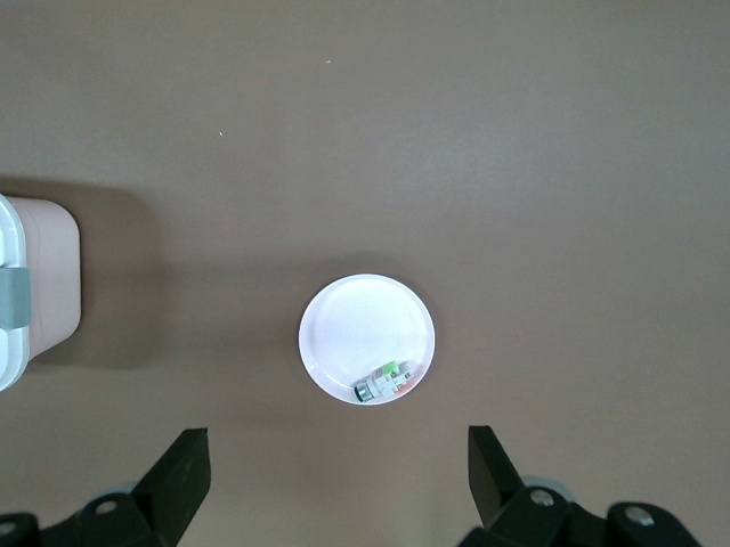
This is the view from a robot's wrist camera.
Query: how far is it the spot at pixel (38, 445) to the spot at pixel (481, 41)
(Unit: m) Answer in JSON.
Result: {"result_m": 0.84}
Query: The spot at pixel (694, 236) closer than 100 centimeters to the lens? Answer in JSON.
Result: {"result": true}
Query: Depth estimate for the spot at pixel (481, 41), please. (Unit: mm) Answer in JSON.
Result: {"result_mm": 550}
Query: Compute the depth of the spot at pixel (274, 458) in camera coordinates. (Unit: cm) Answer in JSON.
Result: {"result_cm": 65}
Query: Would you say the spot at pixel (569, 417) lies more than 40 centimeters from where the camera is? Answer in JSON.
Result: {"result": true}
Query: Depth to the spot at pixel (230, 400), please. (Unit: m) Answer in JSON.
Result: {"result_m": 0.63}
